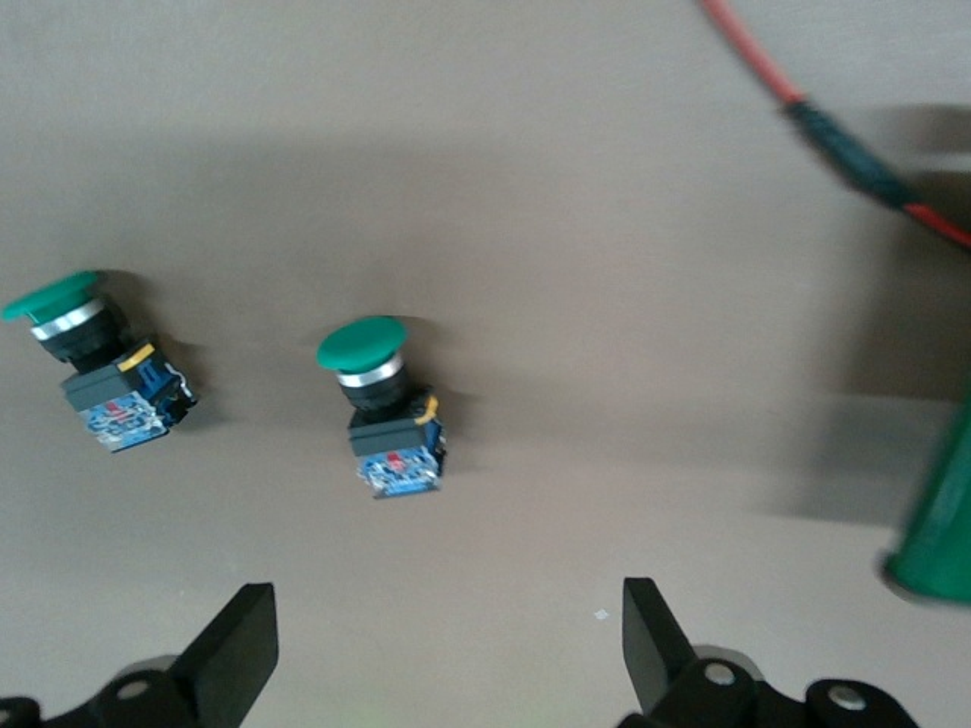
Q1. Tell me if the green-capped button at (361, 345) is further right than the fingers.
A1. no

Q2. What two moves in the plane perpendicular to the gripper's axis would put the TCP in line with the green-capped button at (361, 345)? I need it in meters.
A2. left by 0.043 meters and up by 0.065 meters

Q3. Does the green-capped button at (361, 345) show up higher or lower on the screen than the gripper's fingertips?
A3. higher

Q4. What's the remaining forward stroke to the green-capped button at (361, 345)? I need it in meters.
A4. 0.087 meters

